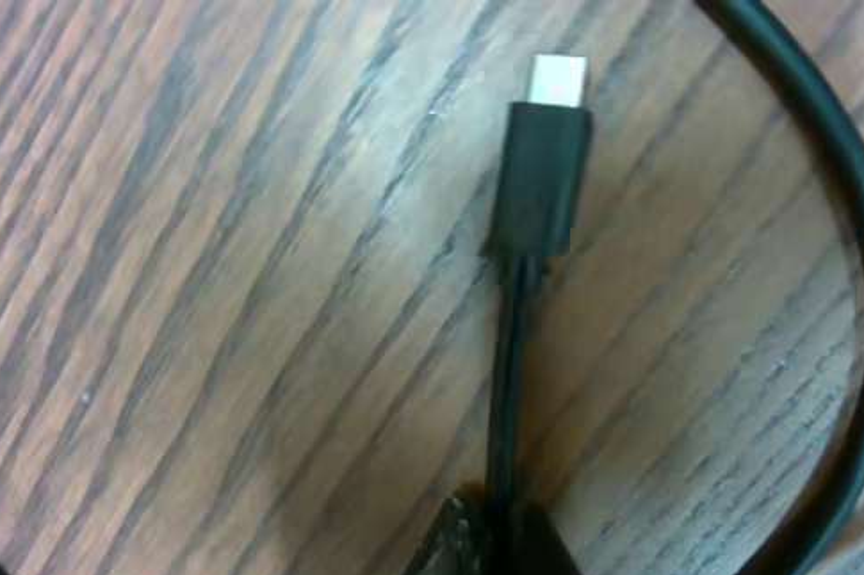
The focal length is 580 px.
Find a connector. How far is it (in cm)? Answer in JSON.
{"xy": [551, 121], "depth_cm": 8.4}
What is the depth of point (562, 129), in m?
0.08
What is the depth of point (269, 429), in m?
0.10
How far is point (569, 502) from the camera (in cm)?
9.7
